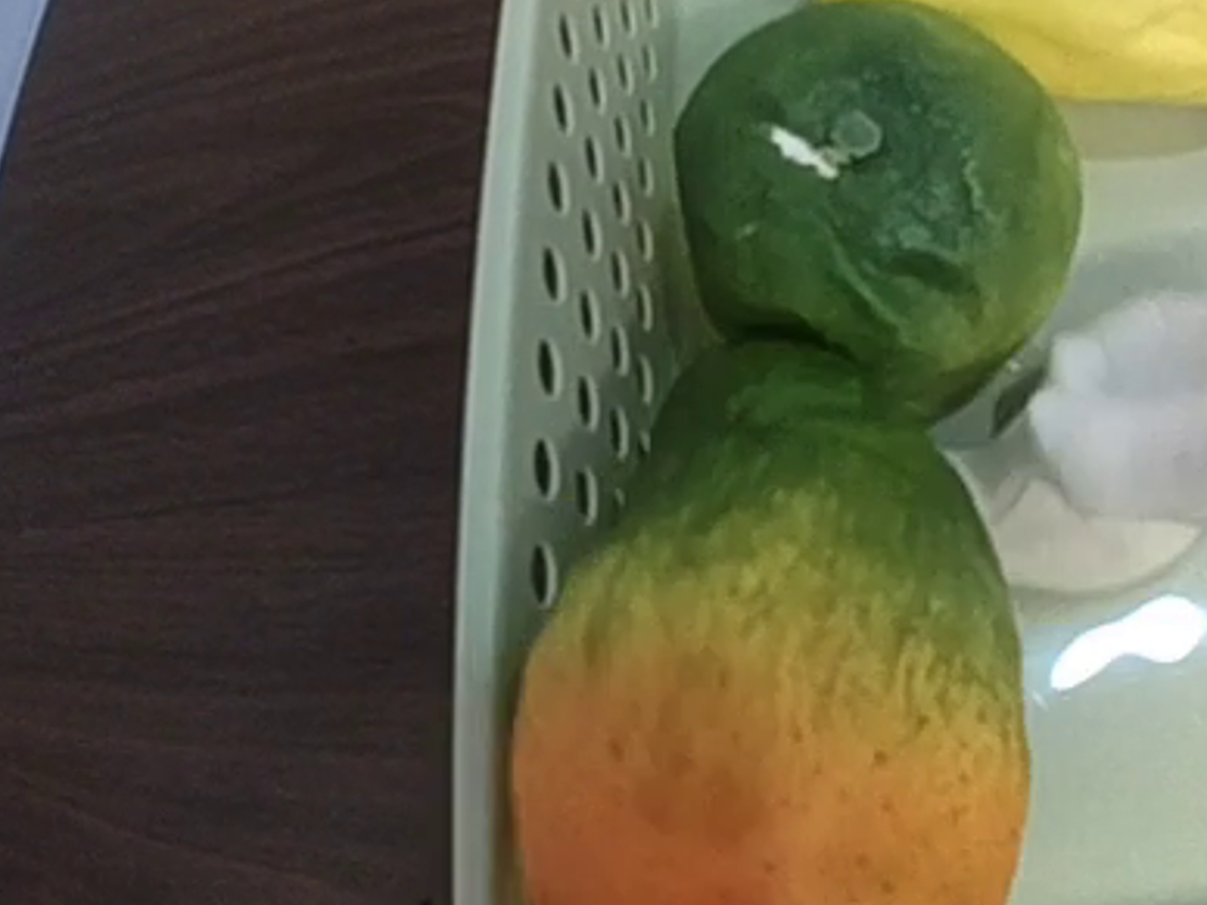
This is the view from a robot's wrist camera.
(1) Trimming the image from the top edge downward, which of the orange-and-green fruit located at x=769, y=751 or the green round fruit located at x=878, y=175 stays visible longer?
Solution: the orange-and-green fruit
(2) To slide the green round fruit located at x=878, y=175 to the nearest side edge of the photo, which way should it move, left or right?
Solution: right
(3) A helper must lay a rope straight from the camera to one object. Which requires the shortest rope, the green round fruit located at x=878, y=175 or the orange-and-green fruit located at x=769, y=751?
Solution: the orange-and-green fruit
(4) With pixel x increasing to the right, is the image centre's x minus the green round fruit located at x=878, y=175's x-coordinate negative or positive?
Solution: negative
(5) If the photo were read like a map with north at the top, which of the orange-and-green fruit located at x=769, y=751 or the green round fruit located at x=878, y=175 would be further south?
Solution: the orange-and-green fruit
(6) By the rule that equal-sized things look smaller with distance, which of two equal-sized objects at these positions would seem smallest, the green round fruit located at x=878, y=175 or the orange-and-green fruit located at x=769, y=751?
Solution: the green round fruit
